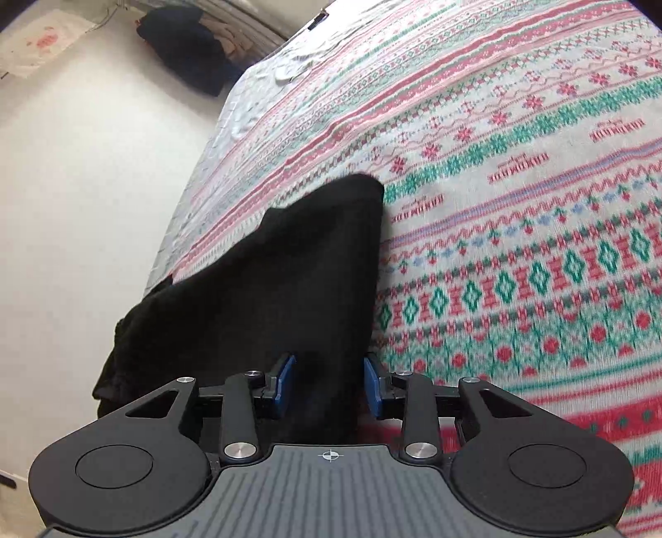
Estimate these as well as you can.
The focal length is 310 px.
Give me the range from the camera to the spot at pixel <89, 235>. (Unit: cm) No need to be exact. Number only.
125
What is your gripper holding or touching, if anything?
The black cloth is between the open jaws, but they don't appear to be gripping it firmly.
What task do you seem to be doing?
I seem to be handling a piece of black cloth on a bed, perhaps to fold it or move it.
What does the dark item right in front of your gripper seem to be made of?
Black fabric
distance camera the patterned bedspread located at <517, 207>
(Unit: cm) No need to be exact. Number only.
13
